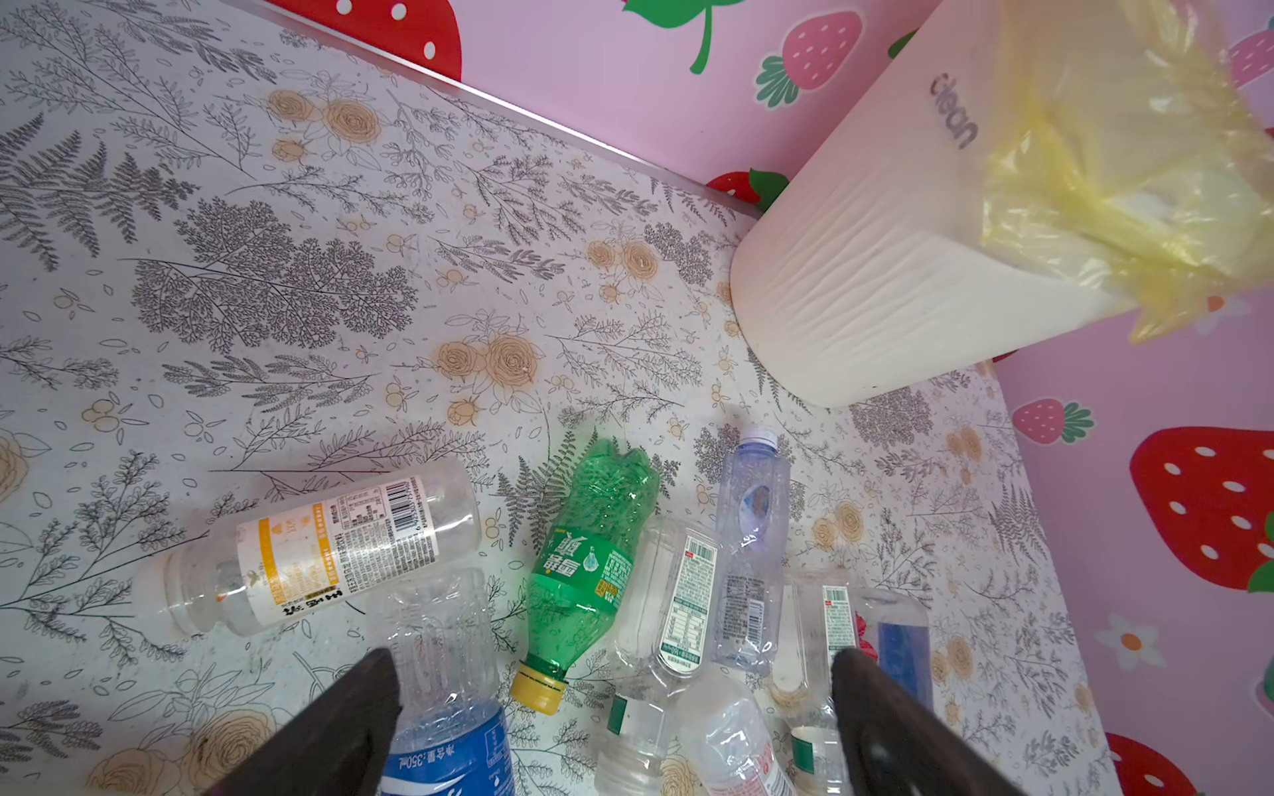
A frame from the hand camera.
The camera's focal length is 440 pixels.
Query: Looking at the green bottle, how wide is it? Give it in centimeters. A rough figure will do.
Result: 6 centimetres
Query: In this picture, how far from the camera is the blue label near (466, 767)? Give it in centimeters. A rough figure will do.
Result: 22 centimetres
